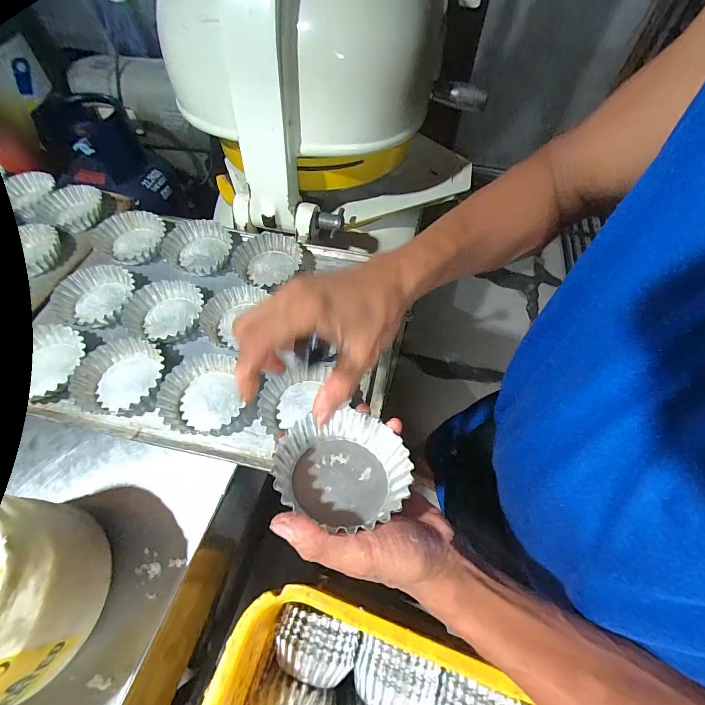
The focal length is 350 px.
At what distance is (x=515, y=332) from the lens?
4.778 ft

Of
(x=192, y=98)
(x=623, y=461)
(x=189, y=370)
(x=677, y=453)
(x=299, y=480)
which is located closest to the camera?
(x=677, y=453)

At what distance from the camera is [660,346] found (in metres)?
0.195

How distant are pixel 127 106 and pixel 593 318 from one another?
4.968 ft

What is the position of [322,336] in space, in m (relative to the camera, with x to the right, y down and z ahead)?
(-0.020, -0.011, 0.234)

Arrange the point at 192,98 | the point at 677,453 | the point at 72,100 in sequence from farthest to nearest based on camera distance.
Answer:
the point at 72,100
the point at 192,98
the point at 677,453

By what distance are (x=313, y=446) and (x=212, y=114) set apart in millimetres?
551

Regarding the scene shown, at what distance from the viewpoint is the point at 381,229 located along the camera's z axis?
725 millimetres

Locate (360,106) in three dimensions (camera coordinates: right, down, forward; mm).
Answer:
(14, -434, 610)

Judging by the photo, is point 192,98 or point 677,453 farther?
point 192,98

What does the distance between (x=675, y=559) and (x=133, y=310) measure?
1.873ft

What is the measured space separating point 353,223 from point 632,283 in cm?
53.8

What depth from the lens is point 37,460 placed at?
1.363 ft

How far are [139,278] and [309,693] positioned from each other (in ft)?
1.897

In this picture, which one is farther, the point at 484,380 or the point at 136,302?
the point at 484,380

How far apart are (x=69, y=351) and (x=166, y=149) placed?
44.00 inches

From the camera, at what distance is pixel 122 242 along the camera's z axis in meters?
0.550

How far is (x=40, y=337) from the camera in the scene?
17.54 inches

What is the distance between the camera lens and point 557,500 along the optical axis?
279mm

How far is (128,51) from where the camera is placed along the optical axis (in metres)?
1.226

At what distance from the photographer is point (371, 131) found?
670 mm

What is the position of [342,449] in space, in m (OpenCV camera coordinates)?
(-0.008, 0.084, 0.300)

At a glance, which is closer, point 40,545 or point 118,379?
point 40,545
